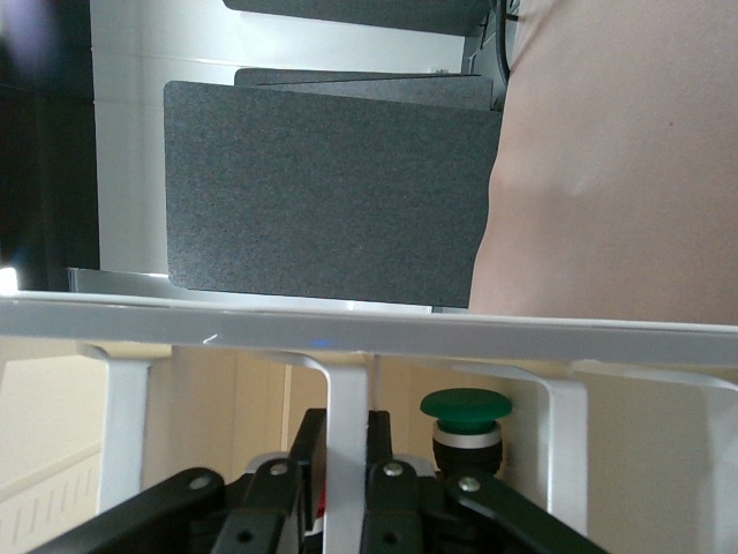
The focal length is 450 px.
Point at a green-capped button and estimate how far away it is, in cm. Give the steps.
Pixel: (462, 410)
Edge pixels: (422, 411), (510, 411)
Apparent size = 510 − 422 = 88 px
Physical size ≈ 3.5 cm
Depth = focal length × physical size ÷ apparent size = 450 × 3.5 ÷ 88 = 17.9 cm
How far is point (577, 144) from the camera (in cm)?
33.3
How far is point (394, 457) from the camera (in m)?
0.130
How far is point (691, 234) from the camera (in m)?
0.213
